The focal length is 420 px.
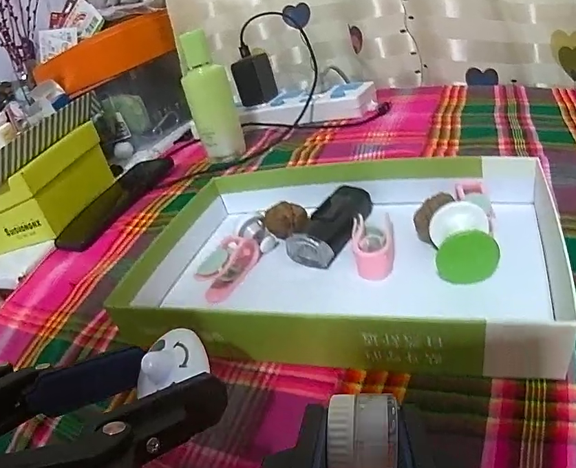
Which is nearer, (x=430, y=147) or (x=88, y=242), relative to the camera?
(x=430, y=147)

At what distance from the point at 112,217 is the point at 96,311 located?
0.154 metres

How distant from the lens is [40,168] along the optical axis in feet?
1.489

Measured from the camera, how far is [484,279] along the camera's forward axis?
0.204 m

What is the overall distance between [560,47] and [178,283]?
56.0 centimetres

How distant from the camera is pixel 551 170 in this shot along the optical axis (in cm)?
28.4

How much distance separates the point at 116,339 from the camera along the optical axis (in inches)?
10.34

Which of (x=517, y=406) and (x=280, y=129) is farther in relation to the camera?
(x=280, y=129)

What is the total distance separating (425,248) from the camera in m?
0.243

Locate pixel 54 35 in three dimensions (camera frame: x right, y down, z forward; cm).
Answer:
(-40.2, -34.9, 58.1)

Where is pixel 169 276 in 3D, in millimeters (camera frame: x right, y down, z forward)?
(-82, 27, 285)

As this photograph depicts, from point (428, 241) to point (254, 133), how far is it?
350mm

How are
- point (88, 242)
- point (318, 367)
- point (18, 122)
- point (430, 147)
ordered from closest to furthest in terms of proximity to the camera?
point (318, 367), point (430, 147), point (88, 242), point (18, 122)

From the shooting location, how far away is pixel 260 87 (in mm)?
540

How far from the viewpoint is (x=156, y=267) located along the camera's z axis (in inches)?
10.77

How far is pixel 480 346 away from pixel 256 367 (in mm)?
110

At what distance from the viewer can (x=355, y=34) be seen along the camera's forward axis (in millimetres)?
573

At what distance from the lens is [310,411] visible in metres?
0.109

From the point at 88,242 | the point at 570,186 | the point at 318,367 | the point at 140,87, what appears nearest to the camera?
the point at 318,367

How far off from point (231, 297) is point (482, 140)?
0.864 feet

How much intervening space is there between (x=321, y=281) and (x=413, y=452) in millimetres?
164

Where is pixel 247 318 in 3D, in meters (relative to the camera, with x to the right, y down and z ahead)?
(-0.019, 0.038, 0.187)

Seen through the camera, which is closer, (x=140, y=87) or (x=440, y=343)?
(x=440, y=343)
